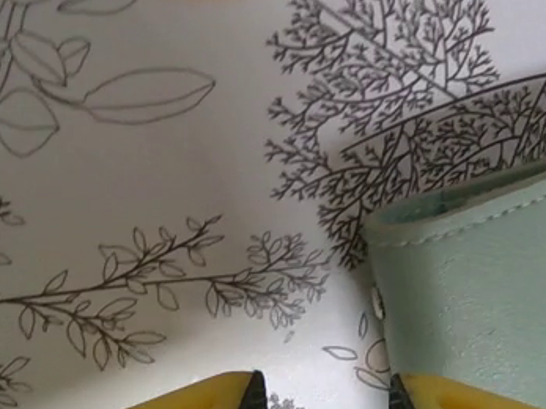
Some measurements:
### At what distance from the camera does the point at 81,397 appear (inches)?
4.1 inches.

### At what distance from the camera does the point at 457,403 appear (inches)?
3.1 inches.

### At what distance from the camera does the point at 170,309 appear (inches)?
4.2 inches.

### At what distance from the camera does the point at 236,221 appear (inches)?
4.2 inches.

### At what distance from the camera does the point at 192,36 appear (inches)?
3.9 inches.

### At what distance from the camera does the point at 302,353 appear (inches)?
4.6 inches.

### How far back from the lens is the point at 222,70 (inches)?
4.0 inches.

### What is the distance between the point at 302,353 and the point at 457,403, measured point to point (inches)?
1.7 inches.

